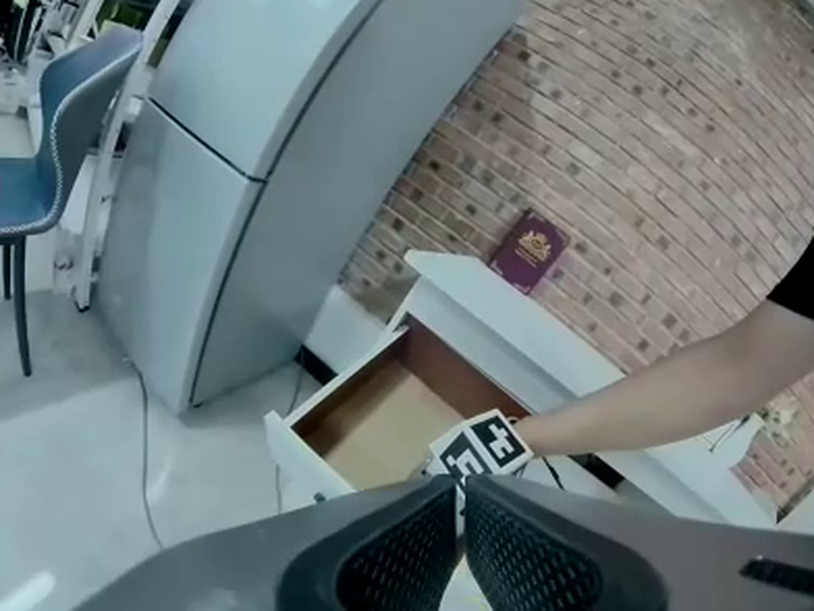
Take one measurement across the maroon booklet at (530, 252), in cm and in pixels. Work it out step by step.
Physical size ≈ 16.0 cm
Edges: (507, 235), (550, 267)
Size in pixels = √((550 - 507)² + (267 - 235)²) = 54 px
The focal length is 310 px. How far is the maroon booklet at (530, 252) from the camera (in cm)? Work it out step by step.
Depth = focal length · physical size / size in pixels = 310 · 16.0 / 54 = 91.9 cm
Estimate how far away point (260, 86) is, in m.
0.411
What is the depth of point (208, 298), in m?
0.552
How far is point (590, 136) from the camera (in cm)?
83.1
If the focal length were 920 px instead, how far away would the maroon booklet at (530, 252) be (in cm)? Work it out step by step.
Depth = focal length · physical size / size in pixels = 920 · 16.0 / 54 = 272.6 cm
